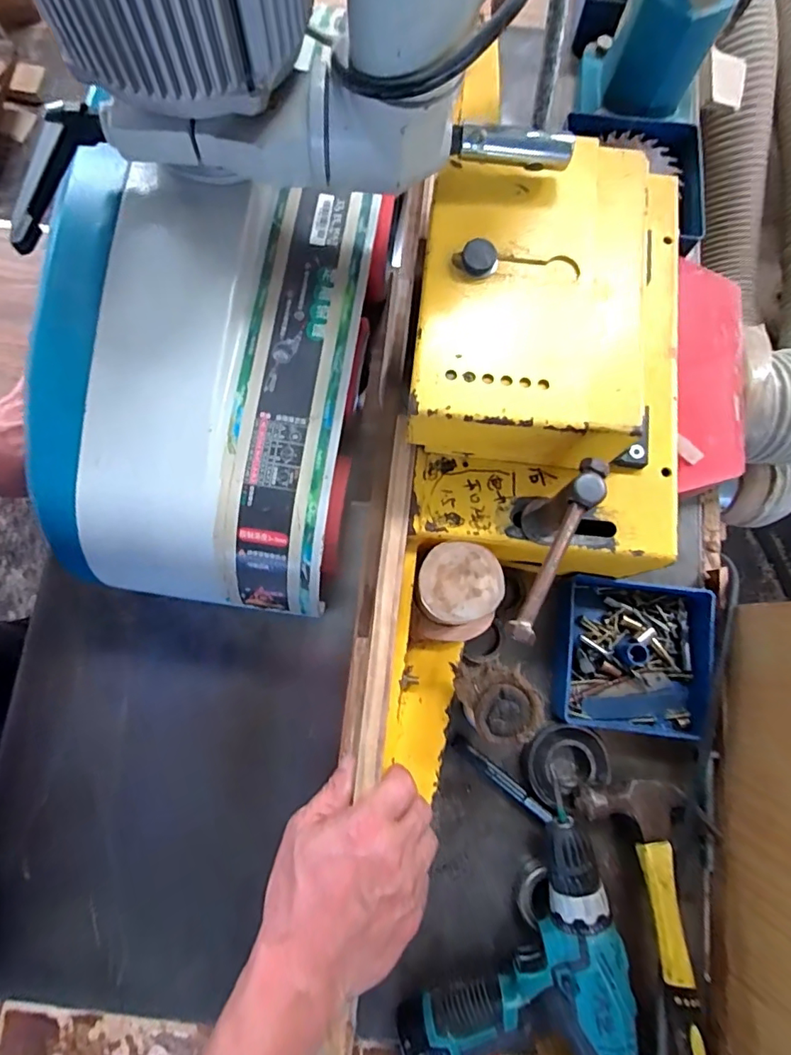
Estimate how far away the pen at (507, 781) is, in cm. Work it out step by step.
Opposite edges: (454, 741), (551, 821)
Physical size across the view ~ 11.7 cm
Size in the image = sqrt((551 - 454)**2 + (821 - 741)**2) = 126 px
Focal length ~ 520 px
Depth = focal length * physical size / size in the image = 520 * 11.7 / 126 = 48.3 cm
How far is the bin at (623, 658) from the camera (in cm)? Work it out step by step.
Opposite edges: (554, 648), (713, 667)
Physical size across the view ~ 15.5 cm
Size in the image = sqrt((713 - 554)**2 + (667 - 648)**2) = 160 px
Depth = focal length * physical size / size in the image = 520 * 15.5 / 160 = 50.4 cm
